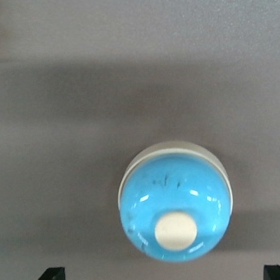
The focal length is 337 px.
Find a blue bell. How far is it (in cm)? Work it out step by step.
Position in the image: (177, 201)
Edges: (175, 141), (175, 262)
Size in the image = 262 - 141 = 121 px
Physical size ≈ 6.3 cm
Depth = focal length · physical size / size in the image = 337 · 6.3 / 121 = 17.5 cm
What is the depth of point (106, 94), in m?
0.179
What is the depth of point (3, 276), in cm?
21.6
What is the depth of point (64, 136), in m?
0.187
